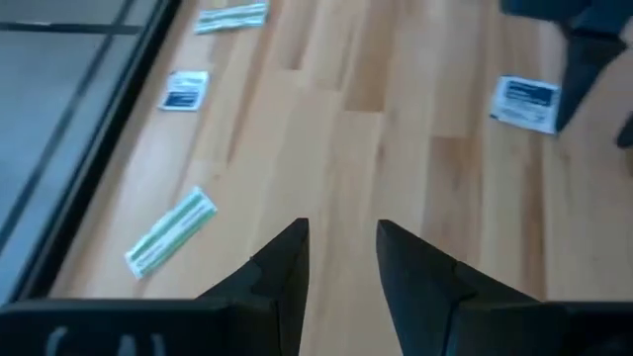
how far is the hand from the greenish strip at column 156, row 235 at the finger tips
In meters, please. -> 0.250
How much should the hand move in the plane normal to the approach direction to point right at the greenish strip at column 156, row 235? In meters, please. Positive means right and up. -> -0.162, -0.094
